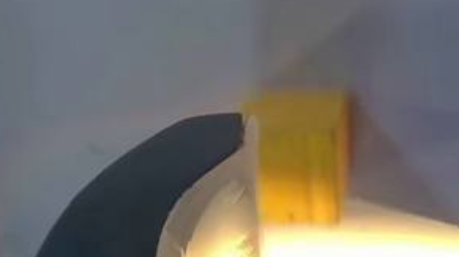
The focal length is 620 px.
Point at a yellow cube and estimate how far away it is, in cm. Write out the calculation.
Pixel: (298, 153)
Edges: (298, 90), (298, 224)
Apparent size = 224 - 90 = 134 px
Real size ≈ 5.5 cm
Depth = focal length · real size / apparent size = 620 · 5.5 / 134 = 25.4 cm
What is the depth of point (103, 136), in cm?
29.6
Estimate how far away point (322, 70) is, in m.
0.253
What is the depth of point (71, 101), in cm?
29.0
